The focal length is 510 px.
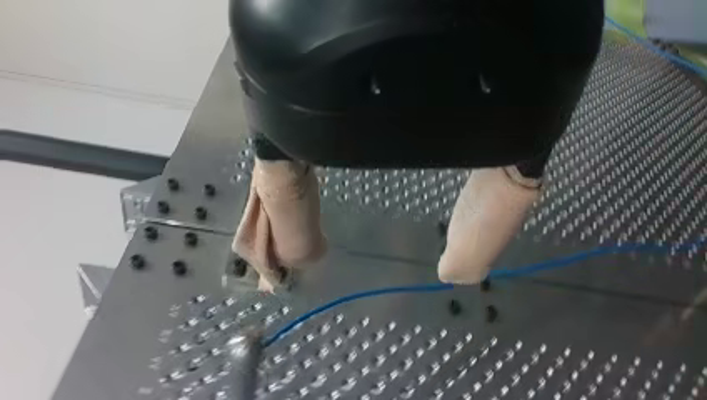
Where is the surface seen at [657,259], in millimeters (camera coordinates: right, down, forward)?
(296, 43, 504)

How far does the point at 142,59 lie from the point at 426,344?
1414 mm

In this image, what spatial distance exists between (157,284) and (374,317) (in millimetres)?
159

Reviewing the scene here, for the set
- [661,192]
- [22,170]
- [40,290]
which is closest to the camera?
[661,192]

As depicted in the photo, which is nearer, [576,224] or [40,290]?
[576,224]

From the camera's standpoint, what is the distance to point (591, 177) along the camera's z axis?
23.26 inches

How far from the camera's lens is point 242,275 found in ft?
1.242

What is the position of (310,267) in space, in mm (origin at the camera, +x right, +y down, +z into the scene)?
(-39, 41, 404)

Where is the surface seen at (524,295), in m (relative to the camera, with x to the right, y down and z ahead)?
(0.139, 0.068, 0.429)

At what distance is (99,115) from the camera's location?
1.483 m

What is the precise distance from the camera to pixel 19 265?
1.163 metres

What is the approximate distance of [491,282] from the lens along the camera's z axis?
432 mm

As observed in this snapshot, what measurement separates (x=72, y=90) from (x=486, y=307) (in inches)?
61.41

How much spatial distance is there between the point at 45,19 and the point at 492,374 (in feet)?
5.206

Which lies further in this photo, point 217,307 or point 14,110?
point 14,110

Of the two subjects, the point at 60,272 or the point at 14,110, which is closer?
the point at 60,272

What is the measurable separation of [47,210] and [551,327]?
1.301m

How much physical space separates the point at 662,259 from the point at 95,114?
1.493 meters

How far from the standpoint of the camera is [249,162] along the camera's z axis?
48.4cm

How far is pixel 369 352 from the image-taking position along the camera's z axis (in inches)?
14.07

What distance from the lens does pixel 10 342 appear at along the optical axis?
102.6 centimetres

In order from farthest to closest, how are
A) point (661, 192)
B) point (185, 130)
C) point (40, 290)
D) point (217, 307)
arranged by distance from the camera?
point (40, 290), point (661, 192), point (185, 130), point (217, 307)

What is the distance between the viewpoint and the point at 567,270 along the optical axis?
46.4cm
